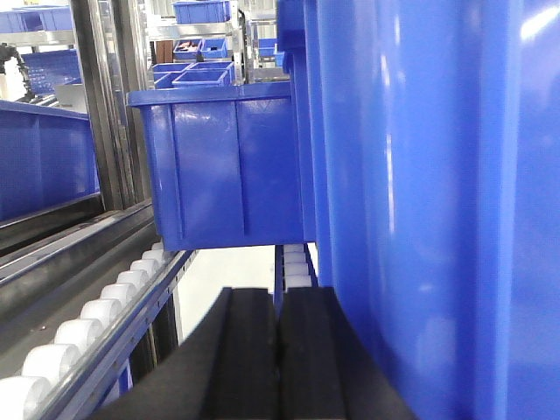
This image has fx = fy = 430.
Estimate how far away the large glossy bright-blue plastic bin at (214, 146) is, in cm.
48.7
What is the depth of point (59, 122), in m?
0.847
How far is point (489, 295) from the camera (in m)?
0.098
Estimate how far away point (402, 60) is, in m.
0.097
